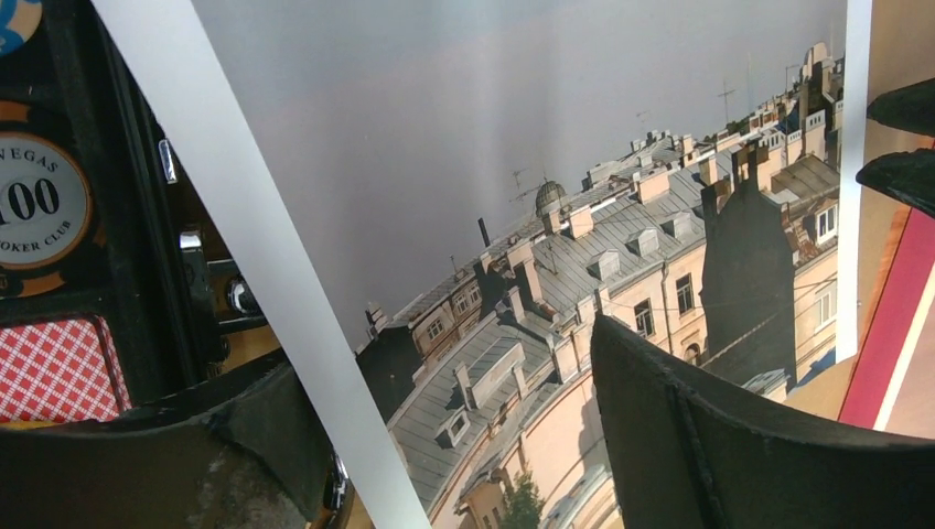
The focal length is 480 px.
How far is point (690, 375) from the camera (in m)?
0.10
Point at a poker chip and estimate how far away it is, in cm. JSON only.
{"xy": [33, 198], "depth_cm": 10.0}
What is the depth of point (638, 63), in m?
0.18
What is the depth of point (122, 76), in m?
0.09
